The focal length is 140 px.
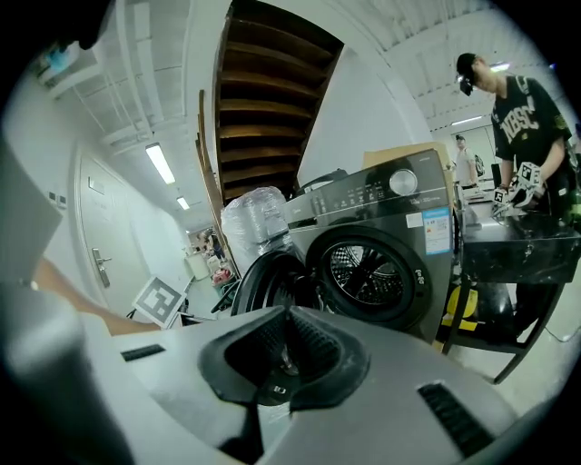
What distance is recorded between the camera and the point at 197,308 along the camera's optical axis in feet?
5.719

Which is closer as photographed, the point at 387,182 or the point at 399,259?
the point at 387,182

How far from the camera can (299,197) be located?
519 mm

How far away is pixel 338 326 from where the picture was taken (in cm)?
7.1

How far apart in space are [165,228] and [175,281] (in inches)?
53.71

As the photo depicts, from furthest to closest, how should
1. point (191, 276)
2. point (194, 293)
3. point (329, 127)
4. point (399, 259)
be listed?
1. point (191, 276)
2. point (194, 293)
3. point (329, 127)
4. point (399, 259)

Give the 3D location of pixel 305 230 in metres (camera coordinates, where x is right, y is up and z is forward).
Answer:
(0.057, 0.030, 0.550)

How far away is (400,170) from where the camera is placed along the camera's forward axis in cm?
24.9

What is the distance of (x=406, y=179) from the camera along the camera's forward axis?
0.804 ft

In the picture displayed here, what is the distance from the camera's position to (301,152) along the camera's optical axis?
1.817 meters

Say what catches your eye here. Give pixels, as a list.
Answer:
- open drum (376,273)
- door (269,277)

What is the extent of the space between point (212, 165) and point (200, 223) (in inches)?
108.14

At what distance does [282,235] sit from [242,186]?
3.806ft

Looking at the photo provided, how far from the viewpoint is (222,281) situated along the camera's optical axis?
146.4cm

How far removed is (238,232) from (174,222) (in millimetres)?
3743

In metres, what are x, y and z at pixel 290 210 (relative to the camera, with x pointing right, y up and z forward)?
(-0.002, 0.117, 0.581)

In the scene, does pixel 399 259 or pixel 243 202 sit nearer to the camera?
pixel 399 259

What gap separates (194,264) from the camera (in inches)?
128.67
